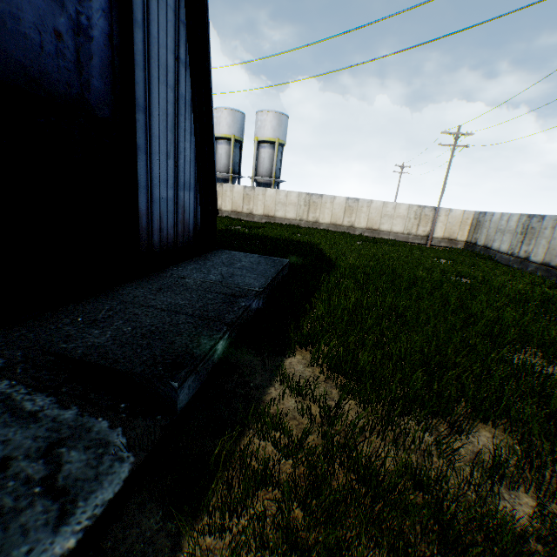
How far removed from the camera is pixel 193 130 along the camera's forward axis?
9.16 metres

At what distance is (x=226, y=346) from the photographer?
5.23 m

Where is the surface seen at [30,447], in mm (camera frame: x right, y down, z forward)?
(-2488, 1695, 2789)

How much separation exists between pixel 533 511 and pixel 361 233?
26.6 m

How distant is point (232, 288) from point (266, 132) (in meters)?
32.0

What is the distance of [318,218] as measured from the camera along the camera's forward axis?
29.5 metres

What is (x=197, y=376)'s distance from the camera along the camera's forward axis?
4102 mm

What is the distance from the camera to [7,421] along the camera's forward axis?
2.94 meters

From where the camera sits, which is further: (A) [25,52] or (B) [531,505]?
(A) [25,52]

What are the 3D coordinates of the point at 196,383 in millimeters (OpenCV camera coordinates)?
(-1214, 1547, 4109)

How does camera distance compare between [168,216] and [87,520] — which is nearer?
[87,520]

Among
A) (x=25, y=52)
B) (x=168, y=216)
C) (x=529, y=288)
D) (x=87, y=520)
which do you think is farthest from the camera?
(x=529, y=288)

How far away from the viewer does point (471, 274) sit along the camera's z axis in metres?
14.3

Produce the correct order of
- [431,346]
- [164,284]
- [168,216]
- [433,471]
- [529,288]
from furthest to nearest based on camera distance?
[529,288], [168,216], [164,284], [431,346], [433,471]

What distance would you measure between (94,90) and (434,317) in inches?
383

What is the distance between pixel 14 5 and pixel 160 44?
369cm

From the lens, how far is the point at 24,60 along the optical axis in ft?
14.0

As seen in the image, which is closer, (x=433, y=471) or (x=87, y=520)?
(x=87, y=520)

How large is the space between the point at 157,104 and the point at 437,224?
27368mm

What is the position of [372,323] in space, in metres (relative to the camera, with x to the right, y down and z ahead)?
(2.35, 1.11, 6.93)

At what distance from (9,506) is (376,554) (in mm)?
3259

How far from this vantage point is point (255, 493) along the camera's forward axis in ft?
9.57

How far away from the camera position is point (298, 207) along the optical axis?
29.6m
